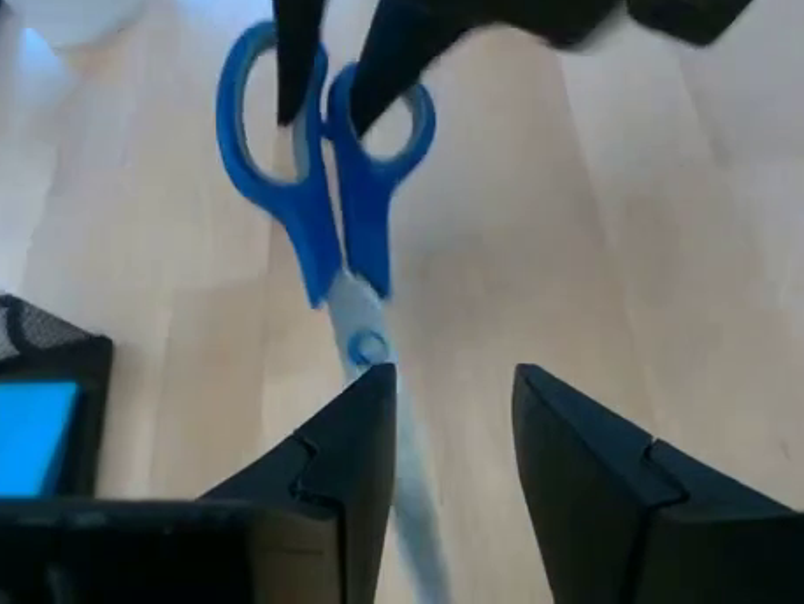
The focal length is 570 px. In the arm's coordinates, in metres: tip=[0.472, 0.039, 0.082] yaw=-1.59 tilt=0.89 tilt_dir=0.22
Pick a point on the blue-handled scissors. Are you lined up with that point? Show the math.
Blue-handled scissors: pixel (332, 201)
Going straight down, the gripper lands at: (514, 481)
Gap right in the image ≈ -0.042 m
Gap up in the image ≈ 0.077 m
Image right, in the arm's axes = (cos(yaw), sin(yaw)) = (cos(-1.59), sin(-1.59)) = (-0.019, -1.000)
Image up, in the arm's axes = (-sin(yaw), cos(yaw)) = (1.000, -0.019)
Move = gap right * image right + gap up * image up = -0.042 * (-0.019, -1.000) + 0.077 * (1.000, -0.019) = (0.078, 0.041) m
Target = tip + move = (0.472, 0.039) + (0.078, 0.041) = (0.550, 0.080) m
Distance to move = sqrt(0.078^2 + 0.041^2) = 0.088 m
Lined up (within 0.02 m)? 0.088 >= 0.02, so no
